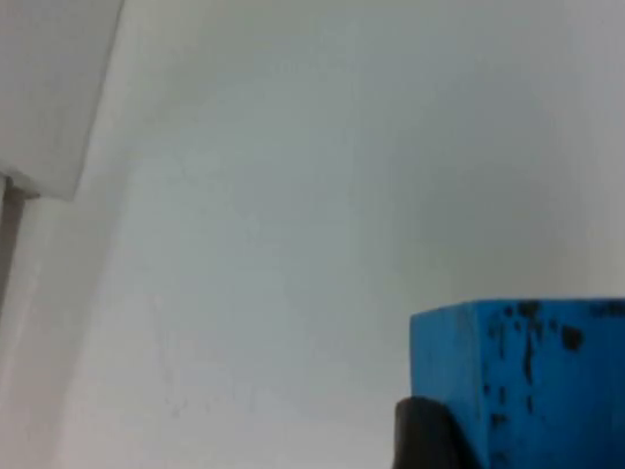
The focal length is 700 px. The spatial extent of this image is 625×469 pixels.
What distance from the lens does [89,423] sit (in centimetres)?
35.4

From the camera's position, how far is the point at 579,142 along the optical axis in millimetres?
344

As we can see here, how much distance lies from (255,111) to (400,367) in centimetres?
15.6

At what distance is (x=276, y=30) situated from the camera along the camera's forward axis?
391 mm

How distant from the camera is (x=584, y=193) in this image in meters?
0.34

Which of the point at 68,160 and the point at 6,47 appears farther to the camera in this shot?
the point at 68,160

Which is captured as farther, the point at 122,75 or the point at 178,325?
the point at 122,75

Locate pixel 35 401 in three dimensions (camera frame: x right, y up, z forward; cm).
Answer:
(-14.1, -8.6, 36.2)

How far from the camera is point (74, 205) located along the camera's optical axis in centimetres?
38.6

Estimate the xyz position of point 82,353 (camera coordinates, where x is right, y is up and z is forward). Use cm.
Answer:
(-11.8, -6.1, 36.4)

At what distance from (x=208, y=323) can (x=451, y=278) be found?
124 mm

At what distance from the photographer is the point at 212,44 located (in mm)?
396

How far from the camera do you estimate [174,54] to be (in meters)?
0.40

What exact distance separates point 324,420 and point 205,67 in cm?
20.1

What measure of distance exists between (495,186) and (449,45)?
0.08 m

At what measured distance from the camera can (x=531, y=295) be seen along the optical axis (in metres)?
0.33
